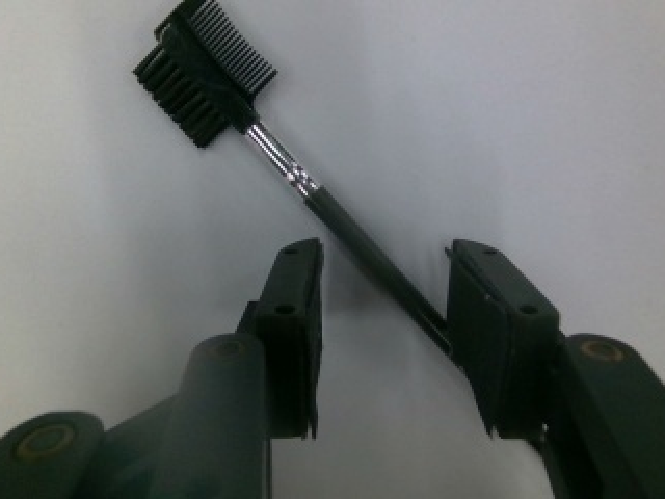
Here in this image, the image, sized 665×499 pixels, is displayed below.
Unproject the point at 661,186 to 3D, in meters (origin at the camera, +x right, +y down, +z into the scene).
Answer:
(0.079, -0.015, 0.105)

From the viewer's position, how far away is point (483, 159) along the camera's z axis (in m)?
0.105

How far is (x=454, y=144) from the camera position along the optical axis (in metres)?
0.105

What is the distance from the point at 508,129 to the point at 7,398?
5.78 inches

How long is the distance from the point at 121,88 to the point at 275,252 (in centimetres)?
5.2

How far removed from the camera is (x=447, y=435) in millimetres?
121

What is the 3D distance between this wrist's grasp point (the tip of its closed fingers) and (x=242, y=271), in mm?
35

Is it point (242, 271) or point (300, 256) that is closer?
point (300, 256)

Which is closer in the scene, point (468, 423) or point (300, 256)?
point (300, 256)

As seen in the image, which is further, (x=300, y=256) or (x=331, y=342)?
(x=331, y=342)

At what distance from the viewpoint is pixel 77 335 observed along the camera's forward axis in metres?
0.119

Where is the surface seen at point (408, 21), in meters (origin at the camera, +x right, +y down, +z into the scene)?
(0.017, -0.051, 0.099)

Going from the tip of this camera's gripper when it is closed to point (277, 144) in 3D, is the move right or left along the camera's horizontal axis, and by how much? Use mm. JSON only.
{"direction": "left", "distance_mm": 25}

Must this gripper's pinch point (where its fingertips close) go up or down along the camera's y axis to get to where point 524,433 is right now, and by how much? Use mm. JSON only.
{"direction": "down", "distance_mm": 23}

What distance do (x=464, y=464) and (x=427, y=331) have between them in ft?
0.139

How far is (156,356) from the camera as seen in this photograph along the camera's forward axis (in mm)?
119

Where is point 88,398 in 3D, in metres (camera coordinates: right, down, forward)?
(-0.066, 0.040, 0.123)

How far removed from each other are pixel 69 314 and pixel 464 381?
4.10 inches

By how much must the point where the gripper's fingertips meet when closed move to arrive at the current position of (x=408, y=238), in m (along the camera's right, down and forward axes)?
(0.006, -0.009, -0.002)

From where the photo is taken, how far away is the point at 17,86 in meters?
0.106

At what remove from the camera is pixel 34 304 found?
117 mm

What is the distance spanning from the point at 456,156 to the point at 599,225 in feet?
0.129

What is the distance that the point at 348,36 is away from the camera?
0.330 ft

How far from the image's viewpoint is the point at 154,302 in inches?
4.57
